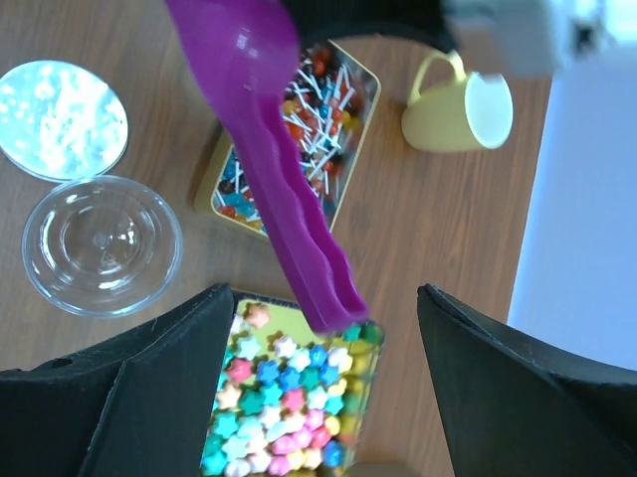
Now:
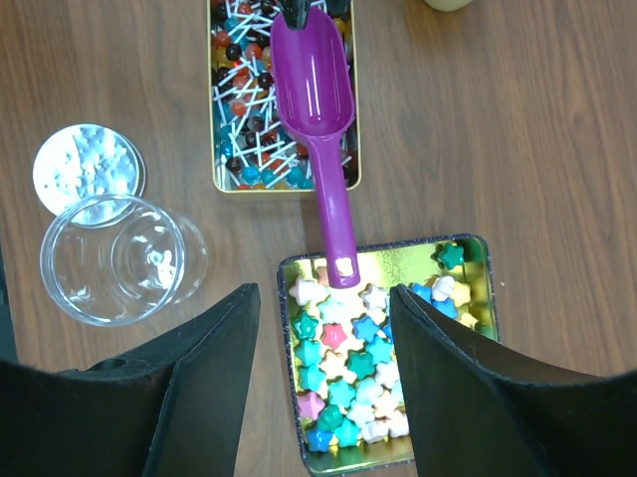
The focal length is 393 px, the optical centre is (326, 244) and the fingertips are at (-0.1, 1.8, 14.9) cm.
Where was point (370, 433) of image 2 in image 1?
[236, 468]
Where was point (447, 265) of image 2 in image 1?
[345, 337]
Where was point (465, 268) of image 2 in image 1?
[353, 343]
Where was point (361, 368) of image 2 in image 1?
[252, 405]
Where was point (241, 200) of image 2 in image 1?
[210, 218]
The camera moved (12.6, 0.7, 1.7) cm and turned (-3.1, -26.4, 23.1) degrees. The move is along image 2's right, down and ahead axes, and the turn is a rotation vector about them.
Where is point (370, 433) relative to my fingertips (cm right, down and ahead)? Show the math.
Same point in image 1: (236, 468)
Lens distortion: small
With the camera's turn undone = (236, 468) rotated by (3.1, 26.4, -23.1) degrees = (510, 432)
Shift in x = 510 - 370 = 140 px
Pixels from centre = 510 - 326 = 184 px
Depth = (focal length · move right - pixels from centre · move ahead) / shift = (393 · 12.6 - 184 · 1.7) / 140 = (4951.8 - 312.8) / 140 = 4639 / 140 = 33.1 cm
Right of the camera ≈ 3.8 cm
Down from the camera ≈ 16.1 cm
Offset = (right, down, depth) - fingertips = (3.8, 16.1, 33.1) - (-0.1, 1.8, 14.9) = (3.9, 14.3, 18.2) cm
Between the fingers? no
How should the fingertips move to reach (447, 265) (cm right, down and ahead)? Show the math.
Same point in image 1: (345, 337)
Lens distortion: small
With the camera's turn undone = (345, 337) rotated by (3.1, 26.4, -23.1) degrees = (578, 271)
Shift in x = 578 - 447 = 131 px
Pixels from centre = 578 - 326 = 252 px
Depth = (focal length · move right - pixels from centre · move ahead) / shift = (393 · 12.6 - 252 · 1.7) / 131 = (4951.8 - 428.4) / 131 = 4523.4 / 131 = 34.5 cm
Right of the camera = (x - centre x) · depth / focal length = (447 - 326) · 34.5 / 393 = 10.6 cm
Down from the camera = (y - centre y) · depth / focal length = (265 - 244) · 34.5 / 393 = 1.8 cm
Offset = (right, down, depth) - fingertips = (10.6, 1.8, 34.5) - (-0.1, 1.8, 14.9) = (10.7, 0.0, 19.6) cm
Between the fingers? no
